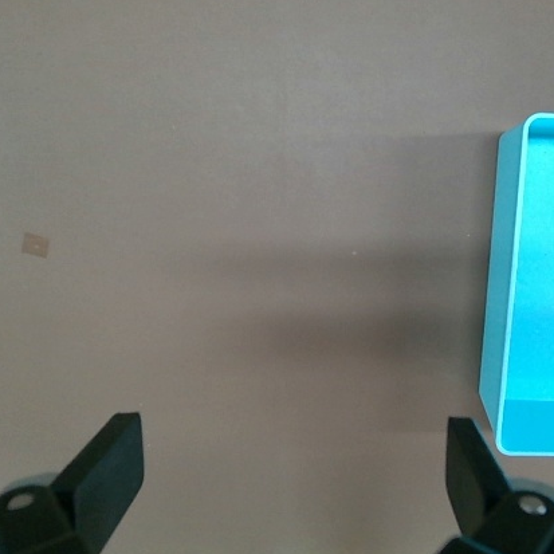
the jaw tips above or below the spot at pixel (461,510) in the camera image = Above.
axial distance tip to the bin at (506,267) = 32.5 centimeters.
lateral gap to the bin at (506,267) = 17.7 centimeters right.
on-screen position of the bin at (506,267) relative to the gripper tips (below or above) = Above.
